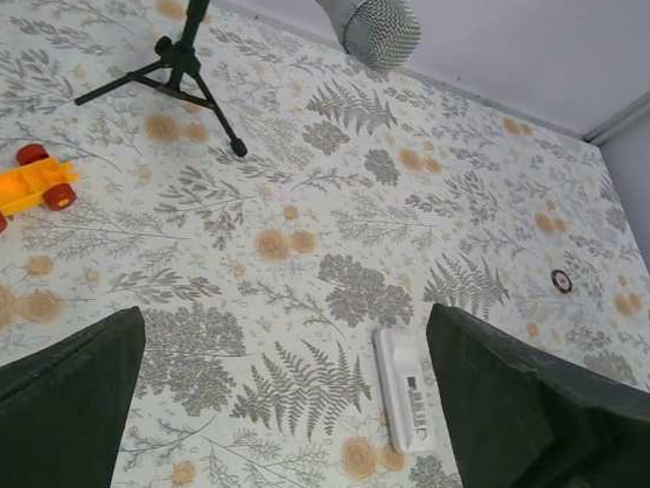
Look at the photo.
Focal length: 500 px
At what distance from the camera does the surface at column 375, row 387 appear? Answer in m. Its depth is about 0.538 meters.
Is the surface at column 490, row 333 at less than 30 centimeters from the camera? Yep
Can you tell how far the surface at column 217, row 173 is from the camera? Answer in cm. 56.6 centimeters from the camera.
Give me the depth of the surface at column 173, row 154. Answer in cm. Approximately 54.9 centimeters.
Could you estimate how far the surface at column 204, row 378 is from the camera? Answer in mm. 455 millimeters or so.
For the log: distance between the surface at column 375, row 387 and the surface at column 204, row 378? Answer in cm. Looks like 18.6 centimeters.
